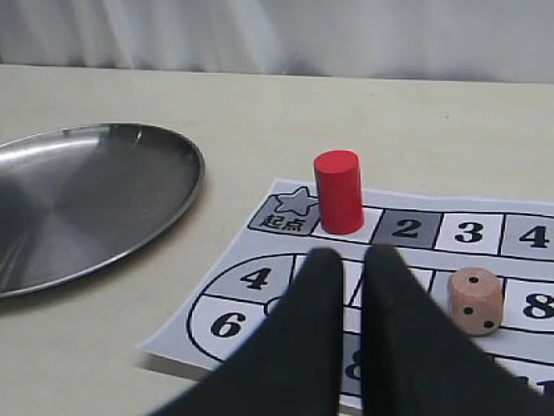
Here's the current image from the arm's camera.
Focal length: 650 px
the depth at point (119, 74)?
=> 85.7cm
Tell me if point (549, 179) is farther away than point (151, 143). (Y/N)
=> N
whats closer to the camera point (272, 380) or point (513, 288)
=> Point (272, 380)
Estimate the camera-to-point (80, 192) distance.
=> 60.0cm
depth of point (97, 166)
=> 63.7cm
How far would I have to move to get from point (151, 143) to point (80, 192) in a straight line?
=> 8.6cm
